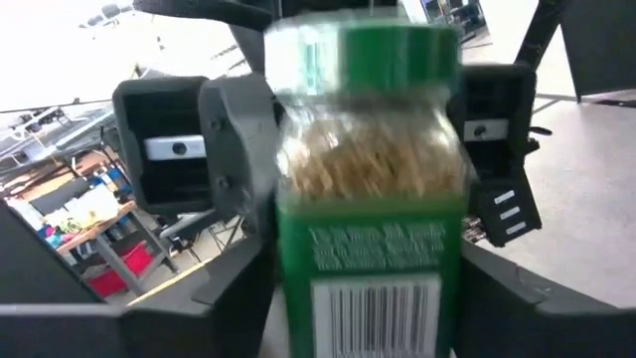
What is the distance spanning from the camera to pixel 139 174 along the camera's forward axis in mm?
144

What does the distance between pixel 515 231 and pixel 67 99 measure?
5073 millimetres

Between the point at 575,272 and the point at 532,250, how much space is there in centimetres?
21.6

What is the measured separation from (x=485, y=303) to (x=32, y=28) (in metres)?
5.258

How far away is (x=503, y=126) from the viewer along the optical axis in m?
0.156

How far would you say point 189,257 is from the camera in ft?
12.047

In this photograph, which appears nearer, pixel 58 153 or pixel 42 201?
pixel 42 201

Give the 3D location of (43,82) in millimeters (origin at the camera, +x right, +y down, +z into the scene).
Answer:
(-3401, -1228, 3897)

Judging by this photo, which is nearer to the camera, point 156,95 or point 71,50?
point 156,95

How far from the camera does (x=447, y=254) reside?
0.073m

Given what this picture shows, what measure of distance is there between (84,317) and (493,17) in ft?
12.778

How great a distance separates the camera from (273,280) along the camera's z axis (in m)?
0.095

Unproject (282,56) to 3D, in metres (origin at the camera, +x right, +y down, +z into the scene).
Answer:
(-0.008, -0.026, 0.067)

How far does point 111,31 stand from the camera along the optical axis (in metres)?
3.963

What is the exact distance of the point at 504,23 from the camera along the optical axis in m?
3.077

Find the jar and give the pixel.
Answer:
[369,189]

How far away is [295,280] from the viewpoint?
7.4 cm

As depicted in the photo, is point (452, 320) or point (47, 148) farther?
point (47, 148)
